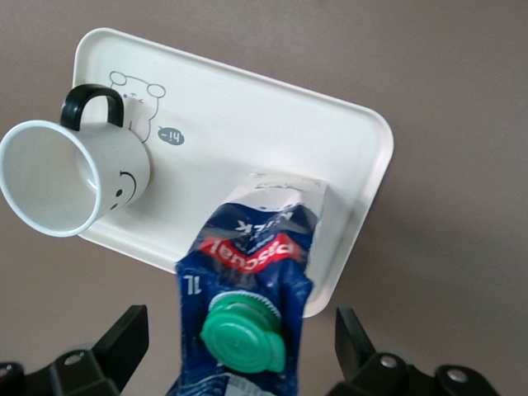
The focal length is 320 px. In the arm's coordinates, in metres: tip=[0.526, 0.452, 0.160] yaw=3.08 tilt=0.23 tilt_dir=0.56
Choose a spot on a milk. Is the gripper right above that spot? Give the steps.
Milk: pixel (247, 263)
Going straight down, the gripper lands at: (245, 315)
Offset right in the picture ~ 0.002 m
Offset up in the picture ~ 0.029 m
Picture right, in the arm's axes = (cos(yaw), sin(yaw)) = (cos(3.08), sin(3.08)) = (-0.998, 0.062)
Picture up, in the arm's axes = (-sin(yaw), cos(yaw)) = (-0.062, -0.998)
Move = offset right * picture right + offset up * picture up = 0.002 * (-0.998, 0.062) + 0.029 * (-0.062, -0.998) = (-0.004, -0.029) m
Target = tip + move = (0.526, 0.452) + (-0.004, -0.029) = (0.522, 0.423) m
Distance to move = sqrt((-0.004)**2 + (-0.029)**2) = 0.029 m
Lined up (within 0.02 m)? 0.029 >= 0.02, so no
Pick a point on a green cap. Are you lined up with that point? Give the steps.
Green cap: pixel (245, 335)
Going straight down, the gripper lands at: (245, 315)
Offset right in the picture ~ 0.010 m
Offset up in the picture ~ 0.017 m (measured parallel to the ground, though from here the point appears below the landing spot)
Picture right, in the arm's axes = (cos(yaw), sin(yaw)) = (cos(3.08), sin(3.08)) = (-0.998, 0.062)
Picture up, in the arm's axes = (-sin(yaw), cos(yaw)) = (-0.062, -0.998)
Move = offset right * picture right + offset up * picture up = 0.010 * (-0.998, 0.062) + 0.017 * (-0.062, -0.998) = (-0.011, -0.016) m
Target = tip + move = (0.526, 0.452) + (-0.011, -0.016) = (0.515, 0.436) m
Distance to move = sqrt((-0.011)**2 + (-0.016)**2) = 0.019 m
Lined up (within 0.02 m)? 0.019 < 0.02, so yes
